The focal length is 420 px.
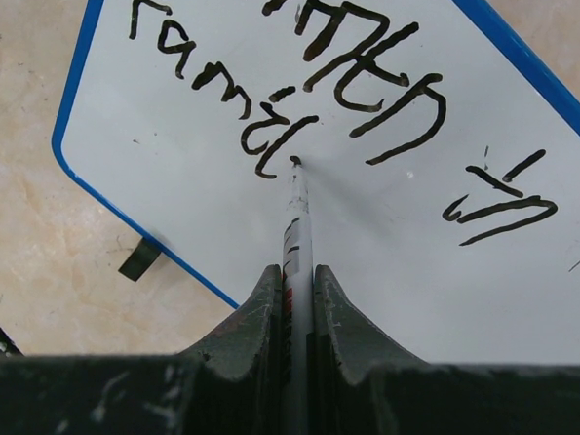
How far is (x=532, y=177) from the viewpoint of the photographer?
0.141m

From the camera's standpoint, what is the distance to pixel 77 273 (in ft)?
0.921

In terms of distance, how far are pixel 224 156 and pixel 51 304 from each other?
0.568 ft

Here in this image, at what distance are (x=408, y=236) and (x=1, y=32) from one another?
273 millimetres

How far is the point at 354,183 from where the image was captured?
0.175 metres

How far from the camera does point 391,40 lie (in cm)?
13.3

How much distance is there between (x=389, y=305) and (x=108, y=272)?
0.184 meters

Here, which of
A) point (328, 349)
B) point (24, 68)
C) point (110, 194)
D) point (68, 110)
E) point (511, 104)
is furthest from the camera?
point (24, 68)

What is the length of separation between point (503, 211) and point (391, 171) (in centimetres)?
4.4

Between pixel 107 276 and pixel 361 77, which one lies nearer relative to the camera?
pixel 361 77

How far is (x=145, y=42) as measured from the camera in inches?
6.83

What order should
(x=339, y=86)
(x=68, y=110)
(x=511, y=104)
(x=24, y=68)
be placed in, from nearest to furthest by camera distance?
(x=511, y=104)
(x=339, y=86)
(x=68, y=110)
(x=24, y=68)

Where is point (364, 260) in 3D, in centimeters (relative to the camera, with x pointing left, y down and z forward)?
(-3.5, 2.1, 19.9)

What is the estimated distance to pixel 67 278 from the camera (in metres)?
0.280

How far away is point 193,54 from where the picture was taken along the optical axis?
167 millimetres

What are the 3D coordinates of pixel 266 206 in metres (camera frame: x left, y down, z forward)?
(0.011, -0.005, 0.204)

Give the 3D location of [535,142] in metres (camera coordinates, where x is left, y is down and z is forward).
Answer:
(-0.081, -0.025, 0.134)

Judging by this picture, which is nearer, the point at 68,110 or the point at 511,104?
the point at 511,104

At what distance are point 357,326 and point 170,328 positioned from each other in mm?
231

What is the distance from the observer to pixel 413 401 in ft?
0.102

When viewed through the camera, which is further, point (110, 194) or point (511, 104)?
point (110, 194)

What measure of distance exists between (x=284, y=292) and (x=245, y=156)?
9.4cm

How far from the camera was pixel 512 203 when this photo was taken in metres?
0.150
